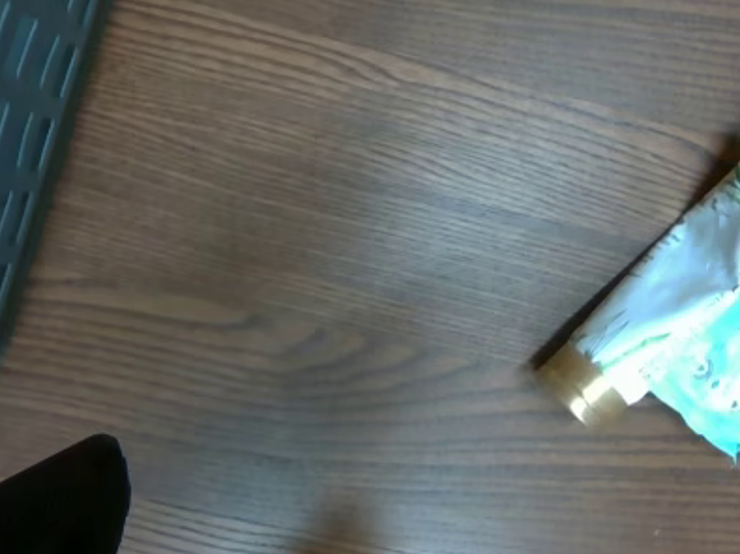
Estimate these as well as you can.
Q: Pixel (375, 356) — depth? A rough figure will do. Reply in plain English.
A: That's 0.36 metres.
Q: Pixel (441, 519) — depth? A rough figure will do. Reply in plain English.
A: That's 0.37 metres.
Q: Pixel (585, 238) — depth? A rough figure will do. Reply in plain English.
A: That's 0.35 metres.
